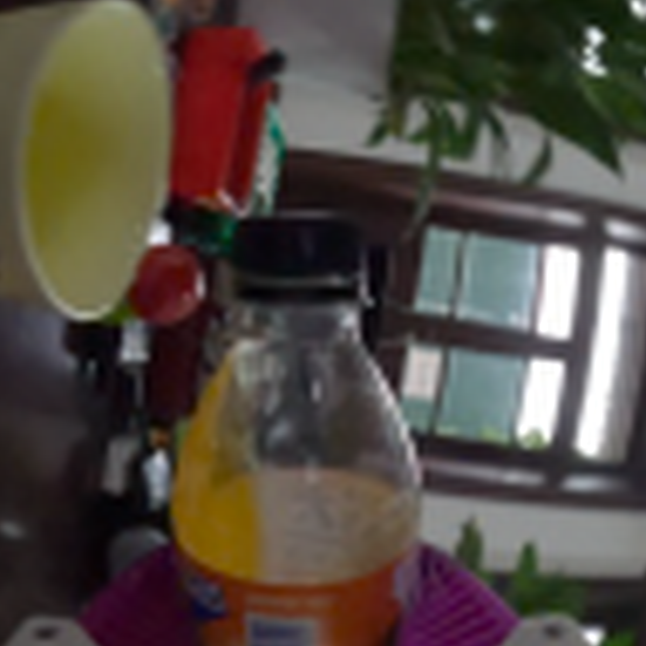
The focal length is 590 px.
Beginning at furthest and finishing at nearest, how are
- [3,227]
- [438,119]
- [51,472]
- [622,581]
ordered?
[622,581], [438,119], [51,472], [3,227]

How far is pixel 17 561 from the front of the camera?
0.29 m

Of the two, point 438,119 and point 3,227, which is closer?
point 3,227

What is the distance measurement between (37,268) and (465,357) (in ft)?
11.91

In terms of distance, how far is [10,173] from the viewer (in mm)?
114

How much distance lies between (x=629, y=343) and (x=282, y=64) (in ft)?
12.18

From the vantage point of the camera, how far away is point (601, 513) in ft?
10.34

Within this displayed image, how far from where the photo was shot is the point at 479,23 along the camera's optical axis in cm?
51.8

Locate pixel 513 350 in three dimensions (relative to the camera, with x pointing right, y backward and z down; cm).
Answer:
(118.8, -357.7, 17.6)

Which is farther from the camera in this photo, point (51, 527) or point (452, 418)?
point (452, 418)

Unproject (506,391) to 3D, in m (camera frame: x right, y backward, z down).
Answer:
(1.151, -3.588, 0.430)

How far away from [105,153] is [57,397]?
19.0cm

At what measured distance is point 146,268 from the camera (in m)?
0.20

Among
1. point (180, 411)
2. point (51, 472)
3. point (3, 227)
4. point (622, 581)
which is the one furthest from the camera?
point (622, 581)

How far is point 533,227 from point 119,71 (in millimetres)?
3716

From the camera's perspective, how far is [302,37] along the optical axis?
1.729 ft

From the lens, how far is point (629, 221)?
10.347 feet

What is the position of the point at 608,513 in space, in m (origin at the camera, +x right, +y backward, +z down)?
(1.725, -3.147, 1.154)

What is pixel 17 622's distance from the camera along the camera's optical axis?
0.964ft

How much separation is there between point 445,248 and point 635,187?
127.3cm

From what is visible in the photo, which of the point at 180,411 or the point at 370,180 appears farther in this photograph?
the point at 370,180

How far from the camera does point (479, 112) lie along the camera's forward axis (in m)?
0.61

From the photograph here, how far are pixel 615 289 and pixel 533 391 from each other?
85.4cm
